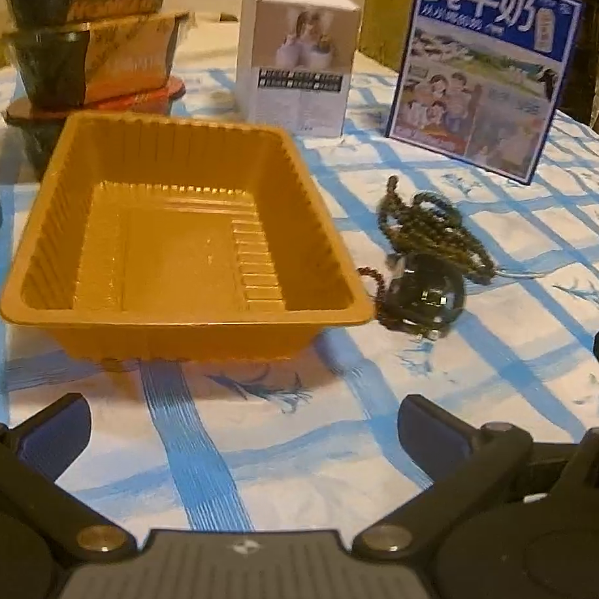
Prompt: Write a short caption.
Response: A robot gripper's view of a cluttered table with a plastic tray and beads.

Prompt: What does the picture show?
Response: A gripper faces an empty orange-yellow plastic tray on a blue and white tablecloth, with a dark beaded string, boxes and stacked containers around it.

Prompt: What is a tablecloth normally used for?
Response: Covering and protecting a table

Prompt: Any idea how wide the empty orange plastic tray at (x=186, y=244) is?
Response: 21.3 centimetres

